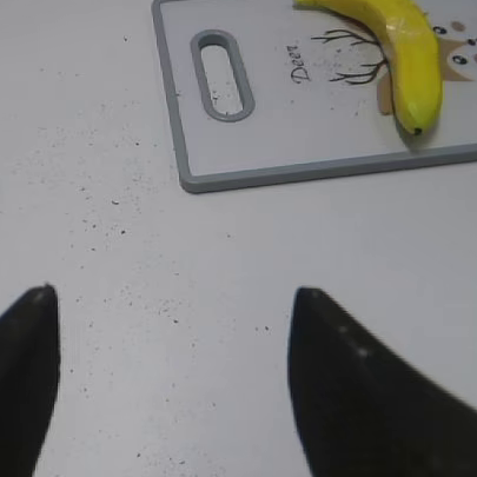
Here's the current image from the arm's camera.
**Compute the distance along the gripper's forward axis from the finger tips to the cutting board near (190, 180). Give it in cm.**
approx. 28.2 cm

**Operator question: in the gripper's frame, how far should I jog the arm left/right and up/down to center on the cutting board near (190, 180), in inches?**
0.6 in right; 2.9 in down

